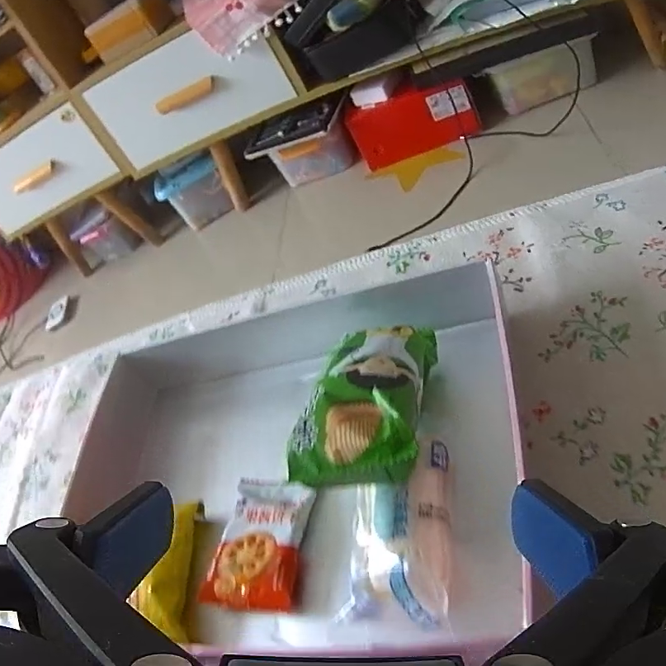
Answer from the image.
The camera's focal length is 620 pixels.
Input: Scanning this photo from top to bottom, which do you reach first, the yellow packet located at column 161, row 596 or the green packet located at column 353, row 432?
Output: The green packet.
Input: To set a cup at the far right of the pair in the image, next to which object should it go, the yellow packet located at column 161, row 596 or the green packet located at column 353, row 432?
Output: The green packet.
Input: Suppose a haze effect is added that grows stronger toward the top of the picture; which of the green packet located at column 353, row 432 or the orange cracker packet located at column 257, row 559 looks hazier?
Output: The green packet.
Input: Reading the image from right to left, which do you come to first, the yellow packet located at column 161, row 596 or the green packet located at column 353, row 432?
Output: The green packet.
